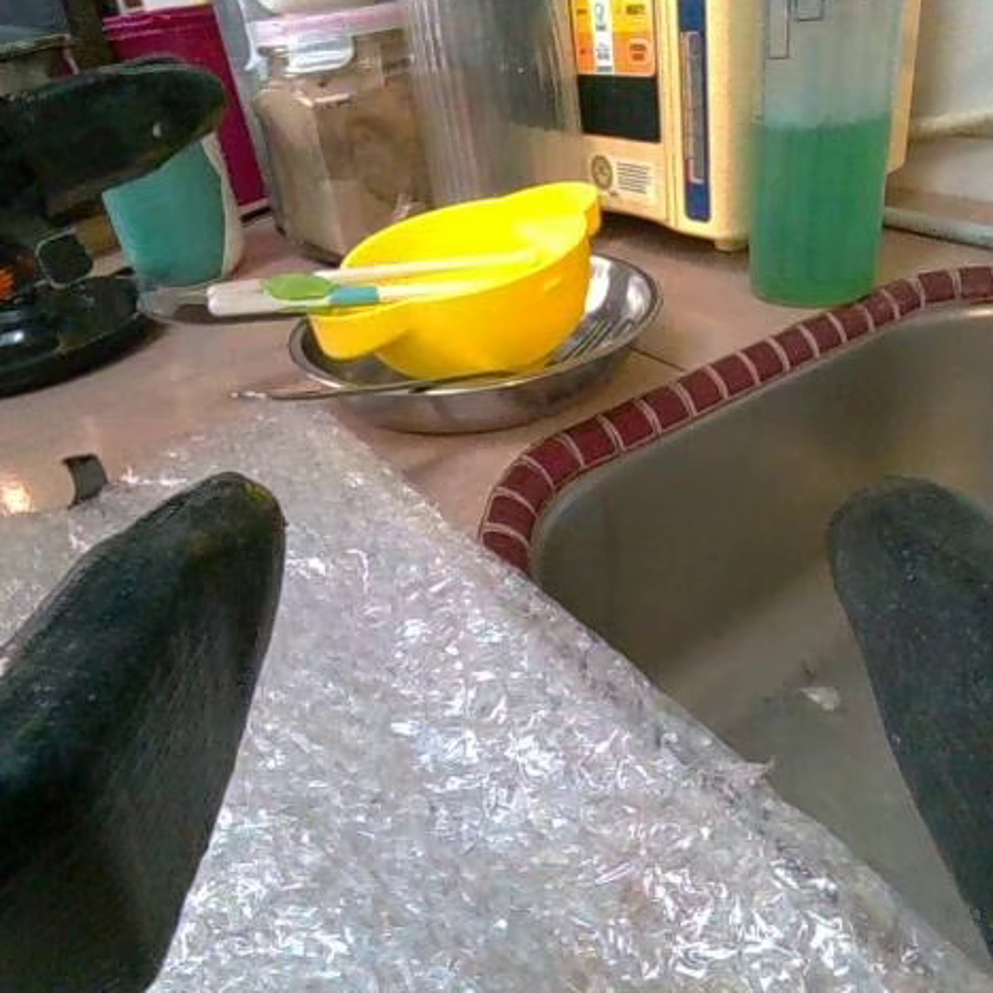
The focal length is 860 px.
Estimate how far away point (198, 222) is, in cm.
54.2
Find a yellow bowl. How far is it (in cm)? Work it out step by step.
Location: (502, 324)
Opposite edges: (313, 327), (589, 264)
Span in the image = sqrt((589 - 313)**2 + (327 - 264)**2) = 283 px
Physical span ~ 11.1 cm
Distance from the camera = focal length * physical span / span in the image = 860 * 11.1 / 283 = 33.7 cm
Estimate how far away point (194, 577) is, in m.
0.075
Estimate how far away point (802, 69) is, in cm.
34.9
